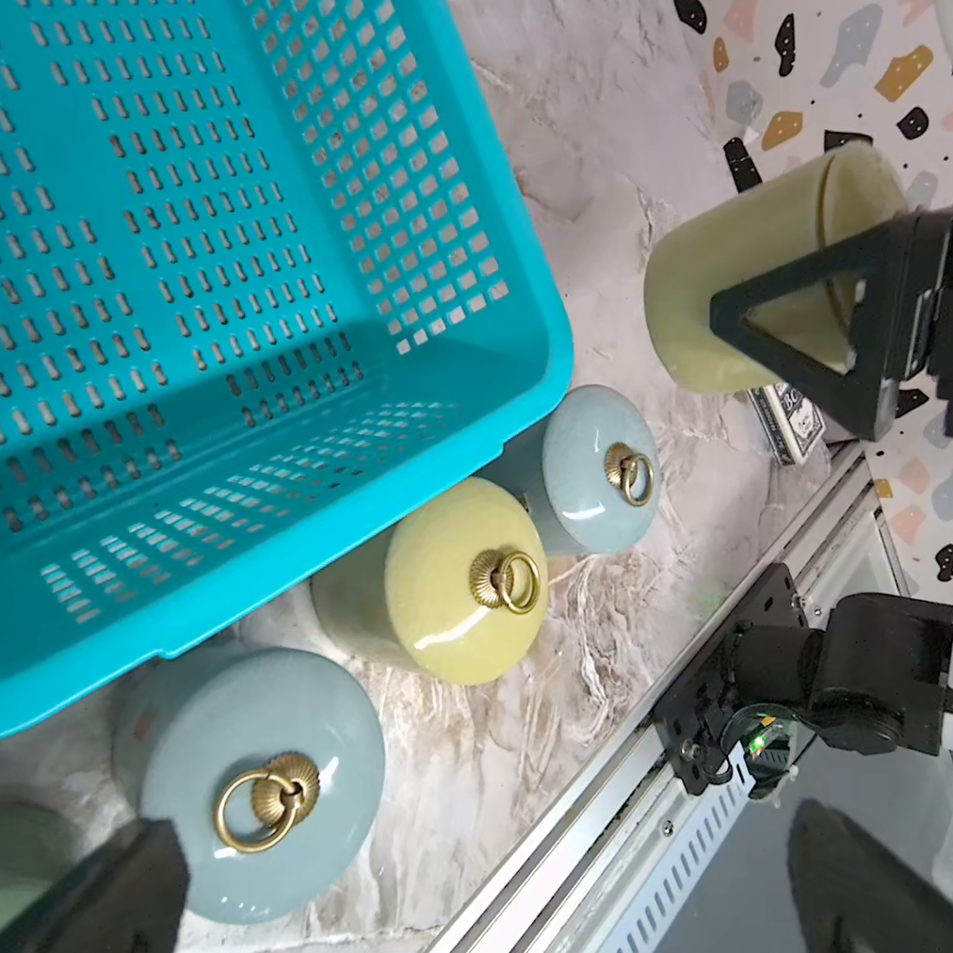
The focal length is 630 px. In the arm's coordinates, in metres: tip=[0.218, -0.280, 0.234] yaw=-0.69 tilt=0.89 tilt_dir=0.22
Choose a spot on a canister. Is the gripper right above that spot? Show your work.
Canister: pixel (432, 602)
Where the gripper would land: (234, 725)
Gap right in the picture ~ 0.070 m
Gap up in the picture ~ 0.036 m
Picture right, in the arm's axes = (cos(yaw), sin(yaw)) = (cos(-0.69), sin(-0.69)) = (0.771, -0.637)
Picture up, in the arm's axes = (-sin(yaw), cos(yaw)) = (0.637, 0.771)
Move = gap right * picture right + gap up * picture up = 0.070 * (0.771, -0.637) + 0.036 * (0.637, 0.771) = (0.077, -0.017) m
Goal = tip + move = (0.218, -0.280) + (0.077, -0.017) = (0.295, -0.297) m
Length of the move = sqrt(0.077**2 + (-0.017)**2) = 0.079 m
Lined up (within 0.02 m)? 0.079 >= 0.02, so no
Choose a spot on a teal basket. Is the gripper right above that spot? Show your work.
Teal basket: pixel (68, 328)
Where the gripper would land: (234, 725)
Gap right in the picture ~ -0.054 m
Gap up in the picture ~ 0.139 m
Picture right, in the arm's axes = (cos(yaw), sin(yaw)) = (cos(-0.69), sin(-0.69)) = (0.771, -0.637)
Picture up, in the arm's axes = (-sin(yaw), cos(yaw)) = (0.637, 0.771)
Move = gap right * picture right + gap up * picture up = -0.054 * (0.771, -0.637) + 0.139 * (0.637, 0.771) = (0.047, 0.142) m
Goal = tip + move = (0.218, -0.280) + (0.047, 0.142) = (0.265, -0.138) m
Length of the move = sqrt(0.047**2 + 0.142**2) = 0.150 m
Lined up (within 0.02 m)? 0.150 >= 0.02, so no
